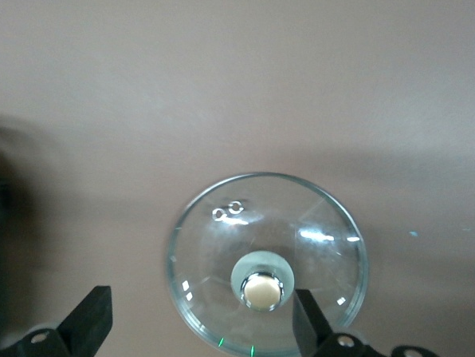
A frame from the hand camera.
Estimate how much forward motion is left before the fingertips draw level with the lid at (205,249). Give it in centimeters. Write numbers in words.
twenty-two centimetres
